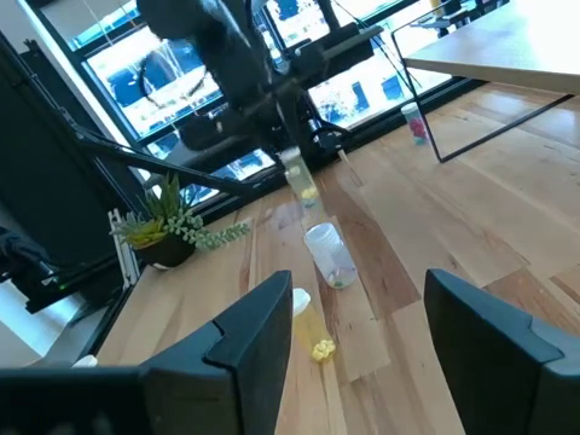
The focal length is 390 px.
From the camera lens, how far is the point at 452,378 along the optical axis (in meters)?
0.09

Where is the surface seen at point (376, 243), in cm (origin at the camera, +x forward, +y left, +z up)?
(42.1, -9.5, -2.8)

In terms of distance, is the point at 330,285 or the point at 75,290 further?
the point at 75,290

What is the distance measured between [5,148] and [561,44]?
2.03 meters

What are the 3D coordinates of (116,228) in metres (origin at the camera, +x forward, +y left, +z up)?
(0.708, 0.298, -0.020)

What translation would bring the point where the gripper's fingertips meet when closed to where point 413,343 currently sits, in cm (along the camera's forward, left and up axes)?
(17.5, -7.1, -7.5)

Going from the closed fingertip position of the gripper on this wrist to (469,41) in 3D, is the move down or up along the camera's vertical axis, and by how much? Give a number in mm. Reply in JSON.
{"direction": "up", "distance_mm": 189}

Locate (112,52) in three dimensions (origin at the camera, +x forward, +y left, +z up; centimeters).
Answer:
(281.2, 120.9, 113.6)

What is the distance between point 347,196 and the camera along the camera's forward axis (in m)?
0.56

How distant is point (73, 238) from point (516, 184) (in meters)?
1.95

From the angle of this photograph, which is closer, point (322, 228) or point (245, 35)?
point (322, 228)

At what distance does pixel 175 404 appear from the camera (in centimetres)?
4.2

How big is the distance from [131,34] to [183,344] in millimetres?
3186

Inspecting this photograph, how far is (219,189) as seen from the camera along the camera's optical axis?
73.7 cm

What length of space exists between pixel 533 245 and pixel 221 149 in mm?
891

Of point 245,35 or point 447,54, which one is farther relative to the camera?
point 245,35

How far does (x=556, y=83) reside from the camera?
206 millimetres

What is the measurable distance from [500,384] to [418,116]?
57.5 cm

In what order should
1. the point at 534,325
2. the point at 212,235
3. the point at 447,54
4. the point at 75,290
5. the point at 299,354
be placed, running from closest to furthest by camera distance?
1. the point at 534,325
2. the point at 299,354
3. the point at 447,54
4. the point at 212,235
5. the point at 75,290

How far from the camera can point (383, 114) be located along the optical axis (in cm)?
74.4

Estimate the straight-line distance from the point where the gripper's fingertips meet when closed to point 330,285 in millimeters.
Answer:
294

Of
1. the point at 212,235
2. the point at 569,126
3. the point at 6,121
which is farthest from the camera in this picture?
the point at 6,121

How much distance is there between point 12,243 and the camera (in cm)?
77.1

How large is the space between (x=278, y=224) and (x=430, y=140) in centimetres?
25.6

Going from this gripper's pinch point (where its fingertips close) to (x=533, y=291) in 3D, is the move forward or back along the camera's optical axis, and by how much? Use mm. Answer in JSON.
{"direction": "forward", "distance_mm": 157}

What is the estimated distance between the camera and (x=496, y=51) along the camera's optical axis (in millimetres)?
294

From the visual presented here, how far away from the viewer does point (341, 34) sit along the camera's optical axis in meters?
1.07
